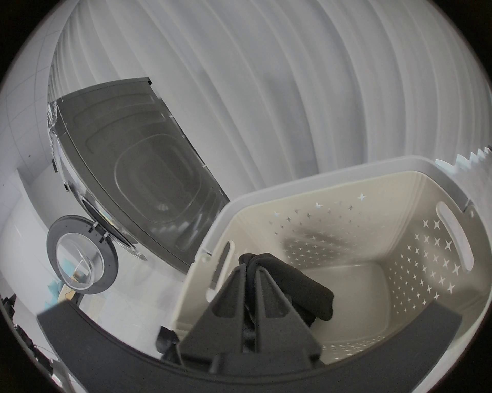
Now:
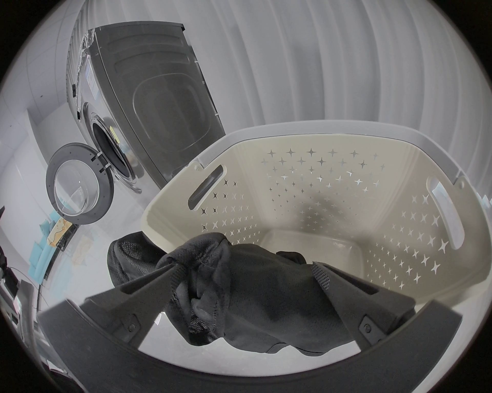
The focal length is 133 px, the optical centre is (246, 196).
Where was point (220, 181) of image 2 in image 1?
[231, 258]
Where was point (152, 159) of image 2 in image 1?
[151, 235]
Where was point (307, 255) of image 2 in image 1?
[331, 287]
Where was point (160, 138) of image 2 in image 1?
[154, 211]
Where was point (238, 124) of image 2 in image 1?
[226, 170]
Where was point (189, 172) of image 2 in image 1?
[199, 268]
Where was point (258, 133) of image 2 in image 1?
[258, 198]
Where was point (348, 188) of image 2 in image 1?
[359, 226]
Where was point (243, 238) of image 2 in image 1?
hidden
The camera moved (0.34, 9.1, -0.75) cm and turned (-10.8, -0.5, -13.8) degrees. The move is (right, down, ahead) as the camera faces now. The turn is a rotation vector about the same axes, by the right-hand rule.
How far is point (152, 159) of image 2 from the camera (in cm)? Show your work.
Same point in image 1: (151, 235)
Lens distortion: too large to triangulate
Depth by eye ≈ 32.2 cm
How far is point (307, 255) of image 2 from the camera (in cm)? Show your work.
Same point in image 1: (331, 287)
Lens distortion: too large to triangulate
Depth by eye ≈ 37.2 cm
